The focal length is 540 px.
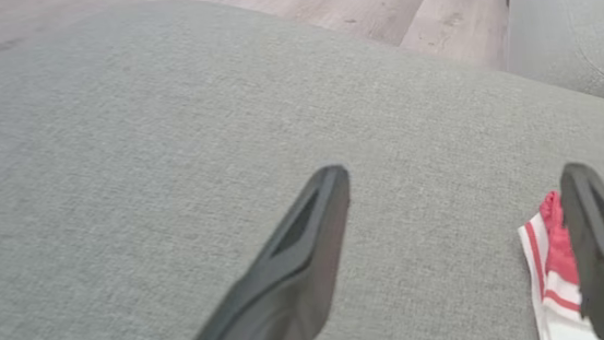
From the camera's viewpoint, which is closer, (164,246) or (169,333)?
(169,333)

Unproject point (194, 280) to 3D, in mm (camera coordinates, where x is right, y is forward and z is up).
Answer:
(-41, 238, -44)

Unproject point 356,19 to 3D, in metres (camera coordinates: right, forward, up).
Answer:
(0.143, 1.434, 0.407)

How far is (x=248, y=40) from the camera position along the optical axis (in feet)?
1.420

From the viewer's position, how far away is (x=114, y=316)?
0.743 ft

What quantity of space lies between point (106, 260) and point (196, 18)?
271 mm

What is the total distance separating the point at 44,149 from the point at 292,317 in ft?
0.861

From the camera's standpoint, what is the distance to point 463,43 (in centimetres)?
138.5

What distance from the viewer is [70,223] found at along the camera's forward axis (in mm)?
263

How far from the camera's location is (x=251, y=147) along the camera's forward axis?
310 millimetres

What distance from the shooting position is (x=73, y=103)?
0.342m

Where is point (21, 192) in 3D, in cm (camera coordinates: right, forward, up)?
(-12.2, 27.9, -0.9)

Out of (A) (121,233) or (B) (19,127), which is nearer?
(A) (121,233)

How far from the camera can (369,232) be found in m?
0.259

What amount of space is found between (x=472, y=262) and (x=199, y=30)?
296 mm

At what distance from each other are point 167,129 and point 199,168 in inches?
1.59

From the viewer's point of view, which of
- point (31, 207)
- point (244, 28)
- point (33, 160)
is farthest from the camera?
point (244, 28)

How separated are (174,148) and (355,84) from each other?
133mm

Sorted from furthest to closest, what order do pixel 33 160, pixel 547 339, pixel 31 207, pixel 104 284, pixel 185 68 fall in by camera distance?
pixel 185 68, pixel 33 160, pixel 31 207, pixel 104 284, pixel 547 339

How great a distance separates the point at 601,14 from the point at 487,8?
1.029 m

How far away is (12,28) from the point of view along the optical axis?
1.178m

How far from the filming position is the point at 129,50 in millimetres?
401

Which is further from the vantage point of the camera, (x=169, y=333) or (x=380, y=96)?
(x=380, y=96)
